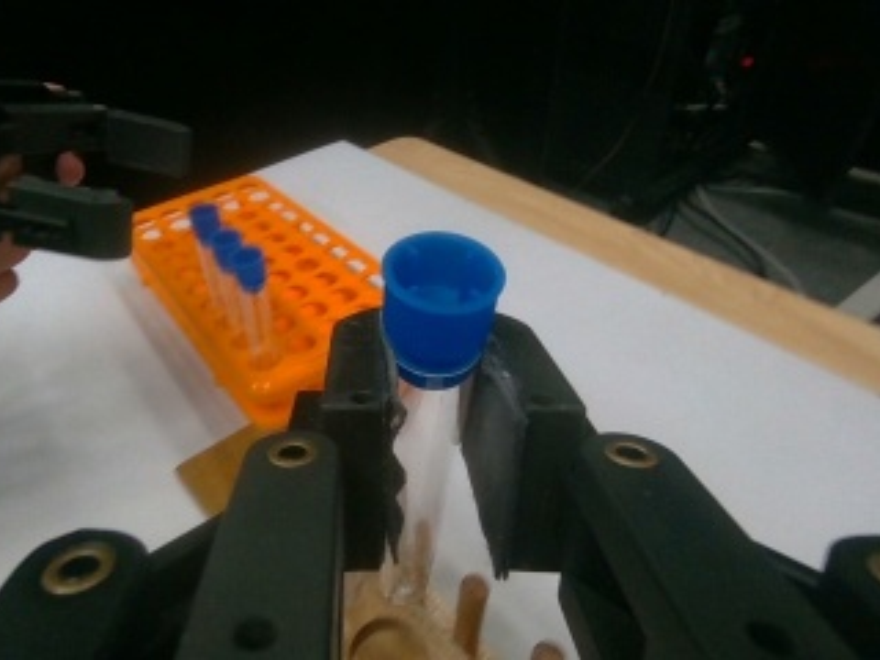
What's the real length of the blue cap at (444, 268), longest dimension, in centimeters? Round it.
It's 2 centimeters long.

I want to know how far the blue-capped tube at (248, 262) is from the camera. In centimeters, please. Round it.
28 centimeters.

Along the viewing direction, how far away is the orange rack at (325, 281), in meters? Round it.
About 0.39 meters from the camera.

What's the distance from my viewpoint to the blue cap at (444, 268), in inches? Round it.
3 inches or so.

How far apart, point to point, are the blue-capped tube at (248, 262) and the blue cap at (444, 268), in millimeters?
Approximately 215 millimeters.

